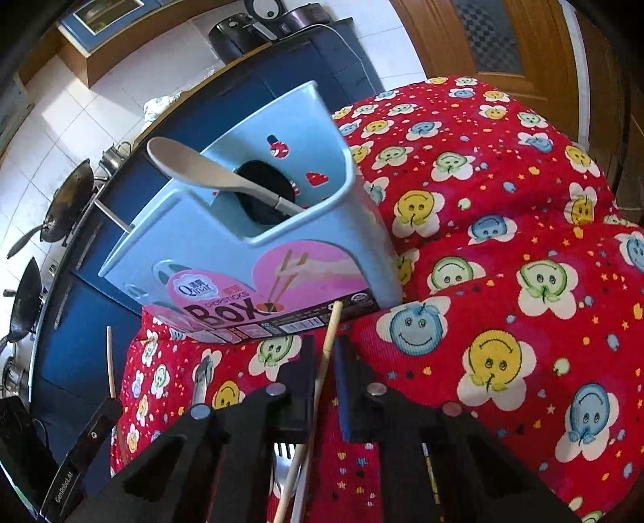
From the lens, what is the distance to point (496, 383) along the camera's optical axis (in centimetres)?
8.0

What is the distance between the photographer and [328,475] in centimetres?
9.3

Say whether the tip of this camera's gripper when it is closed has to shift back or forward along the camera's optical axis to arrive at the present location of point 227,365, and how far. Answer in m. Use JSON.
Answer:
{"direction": "forward", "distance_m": 0.036}

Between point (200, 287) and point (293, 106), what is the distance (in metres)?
0.103

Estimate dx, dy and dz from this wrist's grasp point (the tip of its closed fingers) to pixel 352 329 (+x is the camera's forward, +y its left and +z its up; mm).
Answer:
(3, -15, 9)

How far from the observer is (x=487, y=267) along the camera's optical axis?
4.73 inches

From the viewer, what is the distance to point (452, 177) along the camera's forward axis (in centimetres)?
14.8

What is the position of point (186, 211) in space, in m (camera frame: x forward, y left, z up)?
(0.079, 0.050, 0.025)

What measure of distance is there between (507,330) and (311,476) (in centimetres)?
11.9

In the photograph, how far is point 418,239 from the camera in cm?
15.6

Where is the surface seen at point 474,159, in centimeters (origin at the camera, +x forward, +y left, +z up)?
(14.5, -11.5, 9.1)

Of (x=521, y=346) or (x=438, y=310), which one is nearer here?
(x=521, y=346)

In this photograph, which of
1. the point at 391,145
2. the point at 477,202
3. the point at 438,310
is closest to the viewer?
the point at 438,310

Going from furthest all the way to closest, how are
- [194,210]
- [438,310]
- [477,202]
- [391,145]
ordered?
[391,145] → [477,202] → [438,310] → [194,210]

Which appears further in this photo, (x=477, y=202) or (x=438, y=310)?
(x=477, y=202)

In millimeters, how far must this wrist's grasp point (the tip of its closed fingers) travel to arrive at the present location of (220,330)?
80

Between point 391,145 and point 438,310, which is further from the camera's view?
point 391,145

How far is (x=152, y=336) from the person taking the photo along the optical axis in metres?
0.276

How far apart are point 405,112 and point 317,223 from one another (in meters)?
0.245

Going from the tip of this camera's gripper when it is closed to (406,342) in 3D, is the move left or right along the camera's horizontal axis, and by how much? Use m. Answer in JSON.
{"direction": "right", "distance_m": 0.039}

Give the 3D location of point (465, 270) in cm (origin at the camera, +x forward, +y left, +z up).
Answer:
(12.9, -8.4, 0.5)

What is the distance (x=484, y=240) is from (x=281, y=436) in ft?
0.491

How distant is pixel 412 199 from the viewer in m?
0.156

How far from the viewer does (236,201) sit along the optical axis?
0.122m

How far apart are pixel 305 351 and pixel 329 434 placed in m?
0.045

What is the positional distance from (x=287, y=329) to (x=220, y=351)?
2.72 inches

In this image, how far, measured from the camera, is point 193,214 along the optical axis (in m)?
0.080
